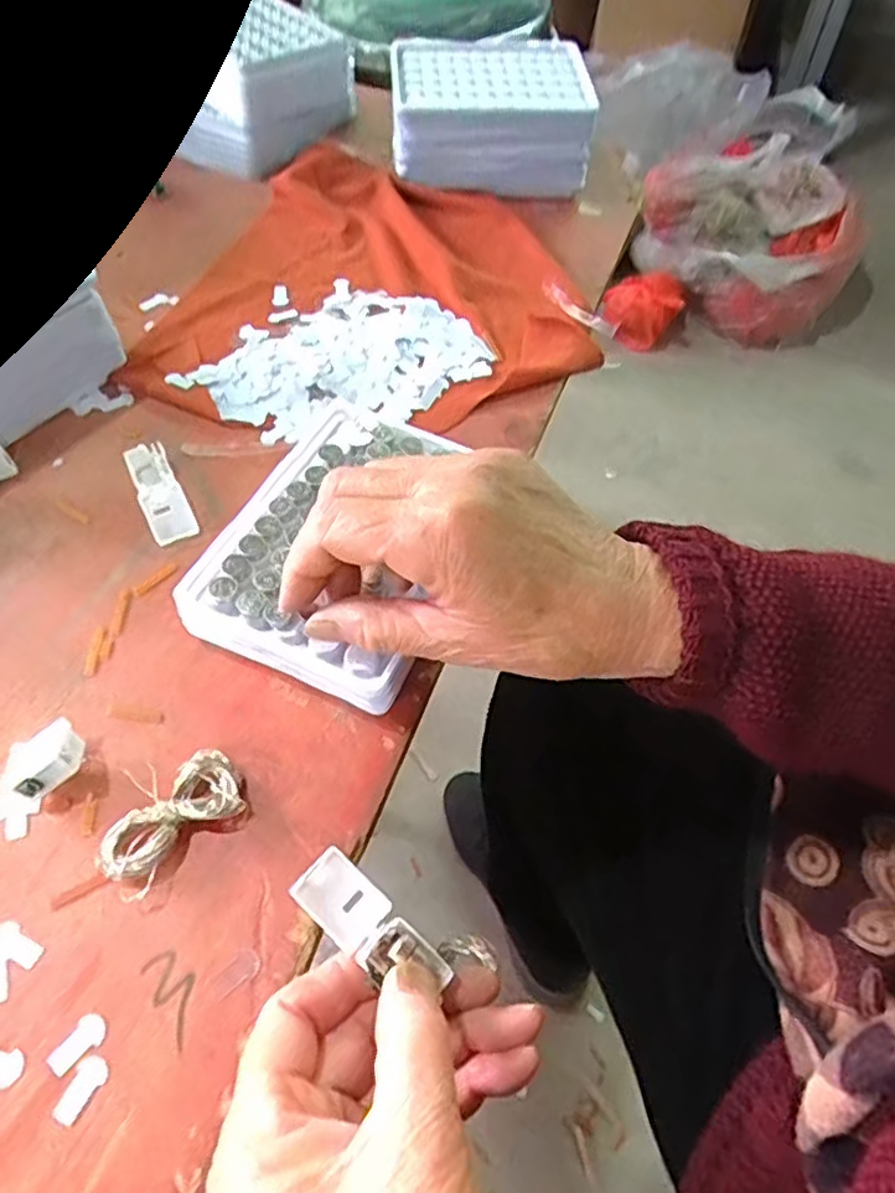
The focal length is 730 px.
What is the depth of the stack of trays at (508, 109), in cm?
51.5
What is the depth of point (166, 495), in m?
0.34
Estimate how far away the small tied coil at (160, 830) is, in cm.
26.5
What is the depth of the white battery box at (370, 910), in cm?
23.2
